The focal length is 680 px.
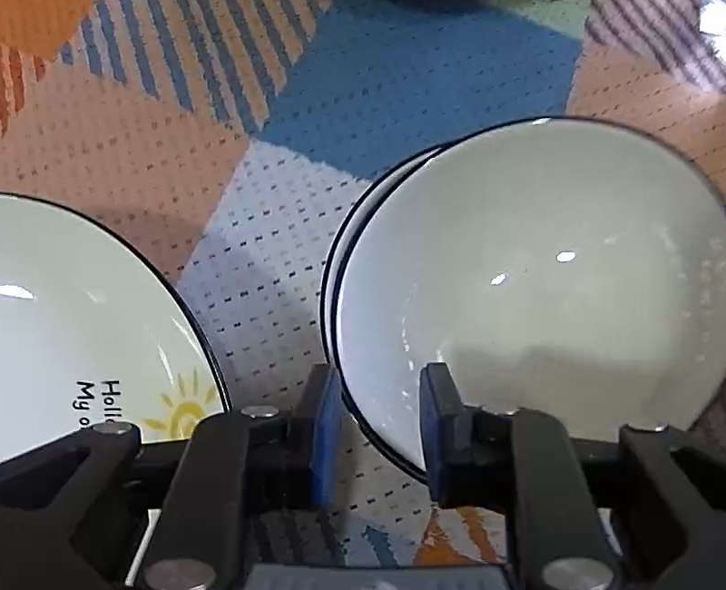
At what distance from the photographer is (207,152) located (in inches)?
11.09

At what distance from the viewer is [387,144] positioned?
0.28 m

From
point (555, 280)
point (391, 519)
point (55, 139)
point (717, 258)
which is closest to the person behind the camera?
point (717, 258)

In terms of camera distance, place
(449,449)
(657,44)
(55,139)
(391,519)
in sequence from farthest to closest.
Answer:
(657,44)
(55,139)
(391,519)
(449,449)

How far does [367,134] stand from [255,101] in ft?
0.17

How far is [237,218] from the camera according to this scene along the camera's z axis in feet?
0.89

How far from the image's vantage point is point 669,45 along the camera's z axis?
1.010ft

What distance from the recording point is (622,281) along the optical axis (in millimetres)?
185

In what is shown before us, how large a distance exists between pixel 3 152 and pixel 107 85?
2.34 inches

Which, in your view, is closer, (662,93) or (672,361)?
(672,361)

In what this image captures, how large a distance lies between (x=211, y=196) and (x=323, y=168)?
48 mm

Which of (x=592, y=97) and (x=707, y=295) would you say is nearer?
(x=707, y=295)

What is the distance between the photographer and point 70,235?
218 mm

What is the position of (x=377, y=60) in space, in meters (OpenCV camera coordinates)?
(0.007, -0.108, 0.300)

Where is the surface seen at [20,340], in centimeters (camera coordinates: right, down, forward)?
(-12.5, 1.9, 22.6)

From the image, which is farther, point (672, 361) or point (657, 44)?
point (657, 44)

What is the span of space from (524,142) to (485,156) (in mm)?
12

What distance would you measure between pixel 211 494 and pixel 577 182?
14.4 centimetres

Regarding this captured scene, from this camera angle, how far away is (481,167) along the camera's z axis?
18.4cm

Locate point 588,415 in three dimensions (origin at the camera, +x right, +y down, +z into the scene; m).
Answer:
(0.062, 0.034, 0.178)

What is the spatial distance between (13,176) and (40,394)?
11.3 centimetres

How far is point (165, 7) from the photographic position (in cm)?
30.9

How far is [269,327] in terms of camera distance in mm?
257
